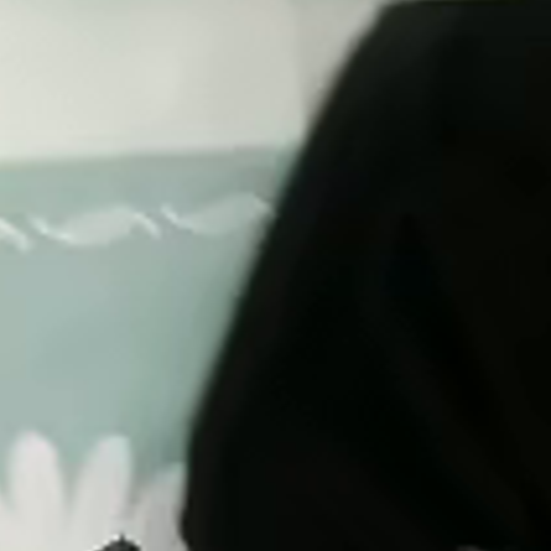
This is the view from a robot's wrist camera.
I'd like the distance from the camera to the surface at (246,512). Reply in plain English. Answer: Measured from the camera, the surface at (246,512) is 33.3 centimetres away.
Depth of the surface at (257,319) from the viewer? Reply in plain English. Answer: Measured from the camera, the surface at (257,319) is 34.3 centimetres away.
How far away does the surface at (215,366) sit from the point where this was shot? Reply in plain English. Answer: In this image, the depth of the surface at (215,366) is roughly 34.0 centimetres.
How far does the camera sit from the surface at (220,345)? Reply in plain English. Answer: The distance from the camera to the surface at (220,345) is 34.1 centimetres.
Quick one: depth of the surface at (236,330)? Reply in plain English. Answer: From where the picture was taken, the surface at (236,330) is about 34.2 centimetres away.
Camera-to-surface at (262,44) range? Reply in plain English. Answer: The depth of the surface at (262,44) is 35.2 centimetres.
